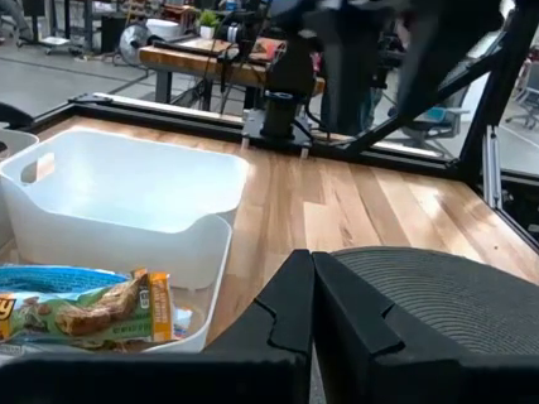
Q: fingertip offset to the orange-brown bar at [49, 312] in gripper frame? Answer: 14.2 centimeters to the left, 8.3 centimeters down, 9.9 centimeters forward
